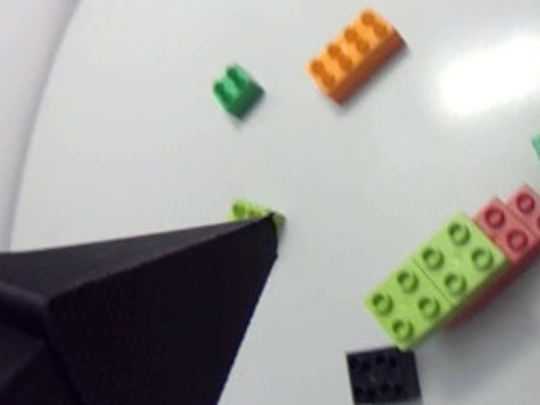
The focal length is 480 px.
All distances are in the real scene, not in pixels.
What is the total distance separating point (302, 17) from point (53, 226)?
0.387 metres

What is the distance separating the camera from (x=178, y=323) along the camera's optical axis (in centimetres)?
7.7

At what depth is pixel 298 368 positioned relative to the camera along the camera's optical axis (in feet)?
0.947

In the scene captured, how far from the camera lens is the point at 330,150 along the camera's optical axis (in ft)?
1.033

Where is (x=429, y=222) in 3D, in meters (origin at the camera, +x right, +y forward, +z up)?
(0.088, 0.258, -0.013)

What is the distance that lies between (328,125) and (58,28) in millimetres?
670

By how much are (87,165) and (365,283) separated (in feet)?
1.238

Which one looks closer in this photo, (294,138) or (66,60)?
(294,138)

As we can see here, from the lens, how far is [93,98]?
0.570 m

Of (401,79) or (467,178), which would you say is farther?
(401,79)

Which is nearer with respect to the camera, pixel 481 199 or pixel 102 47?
pixel 481 199

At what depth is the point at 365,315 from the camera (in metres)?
0.269

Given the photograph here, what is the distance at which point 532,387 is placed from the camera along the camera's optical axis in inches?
7.88

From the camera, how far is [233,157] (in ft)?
1.222

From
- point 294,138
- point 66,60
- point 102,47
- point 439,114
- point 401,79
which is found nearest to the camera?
point 439,114

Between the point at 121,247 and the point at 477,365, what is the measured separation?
206 mm

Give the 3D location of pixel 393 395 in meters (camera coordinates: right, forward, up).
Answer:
(0.056, 0.226, -0.100)

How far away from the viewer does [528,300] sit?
0.212 m

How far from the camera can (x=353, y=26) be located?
1.003 feet

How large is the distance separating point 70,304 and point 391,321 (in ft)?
0.567

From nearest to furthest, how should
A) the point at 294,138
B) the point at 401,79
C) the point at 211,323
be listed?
1. the point at 211,323
2. the point at 401,79
3. the point at 294,138

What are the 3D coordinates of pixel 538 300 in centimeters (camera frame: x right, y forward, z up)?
(12.8, 20.9, -5.4)

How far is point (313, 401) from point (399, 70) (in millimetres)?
219
